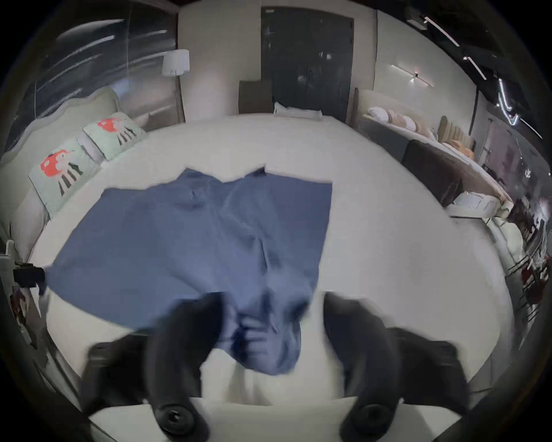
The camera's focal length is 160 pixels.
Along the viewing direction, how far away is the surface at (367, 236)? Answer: 22.3 cm
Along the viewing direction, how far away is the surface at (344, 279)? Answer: 17.8 cm
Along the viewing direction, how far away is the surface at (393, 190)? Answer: 32.1 cm
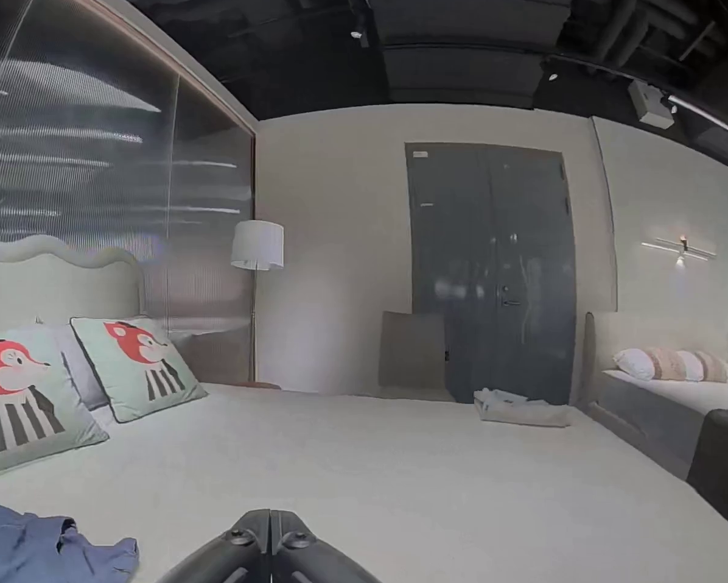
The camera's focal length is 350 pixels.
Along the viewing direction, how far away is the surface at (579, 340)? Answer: 269.1 cm
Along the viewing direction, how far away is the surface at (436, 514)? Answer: 47.0 cm
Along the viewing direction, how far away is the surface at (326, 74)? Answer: 311.2 cm
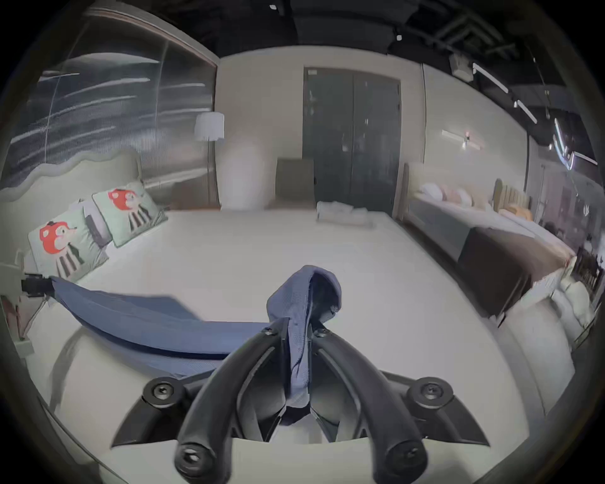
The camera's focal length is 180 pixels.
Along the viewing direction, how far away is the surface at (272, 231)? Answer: 77.9 cm
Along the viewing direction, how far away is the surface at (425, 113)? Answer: 186.2 cm
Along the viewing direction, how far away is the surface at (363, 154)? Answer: 230.1 cm
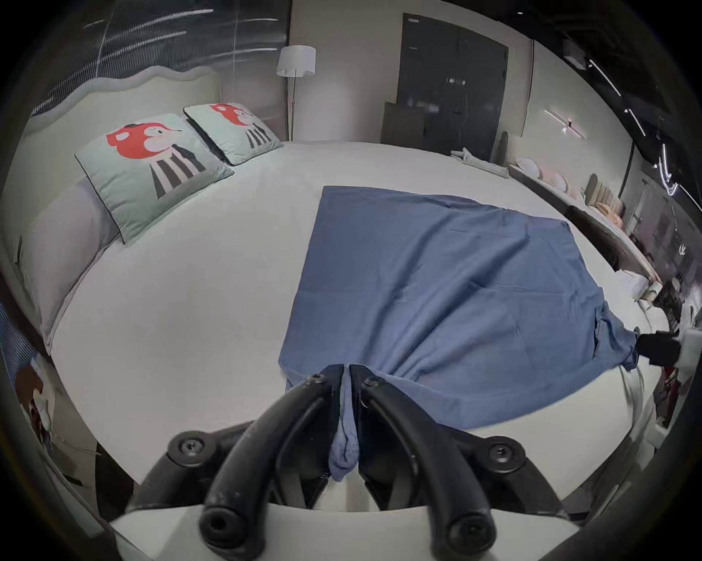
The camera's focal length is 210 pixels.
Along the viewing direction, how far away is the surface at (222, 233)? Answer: 29.4 cm
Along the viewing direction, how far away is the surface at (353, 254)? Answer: 26.2 cm
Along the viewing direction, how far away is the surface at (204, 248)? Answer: 26.4 cm
